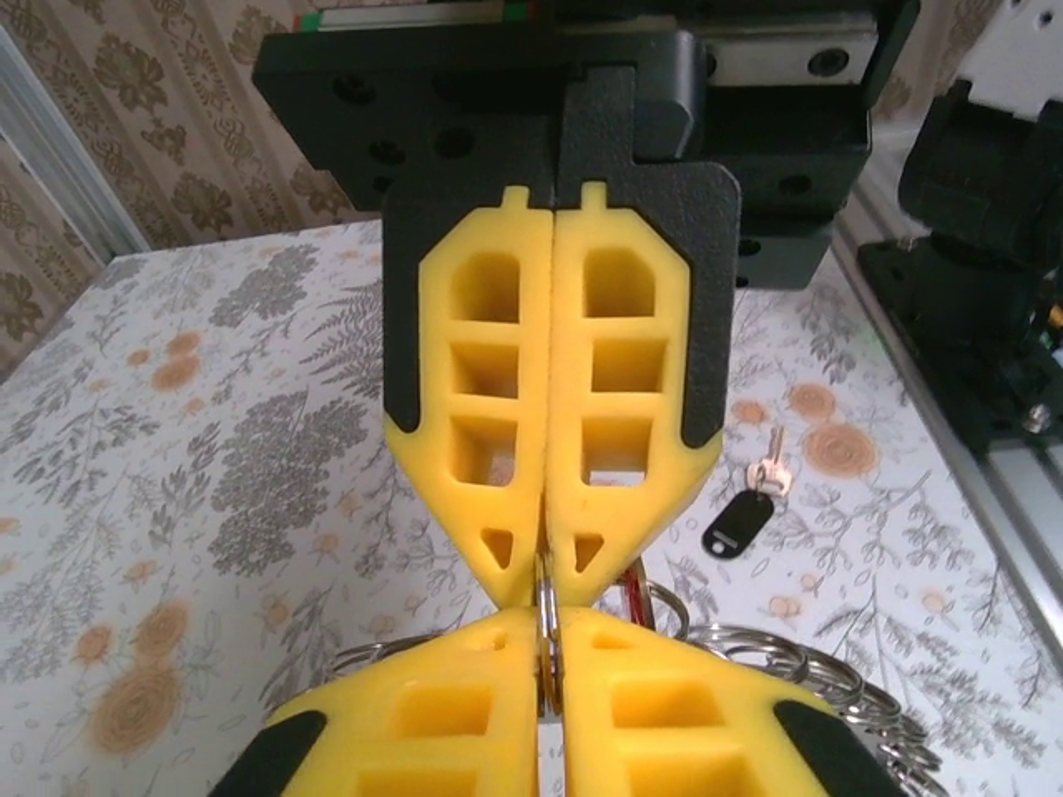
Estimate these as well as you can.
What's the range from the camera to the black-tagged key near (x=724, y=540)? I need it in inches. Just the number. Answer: 13.3
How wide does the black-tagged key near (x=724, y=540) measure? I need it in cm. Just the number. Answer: 2.0
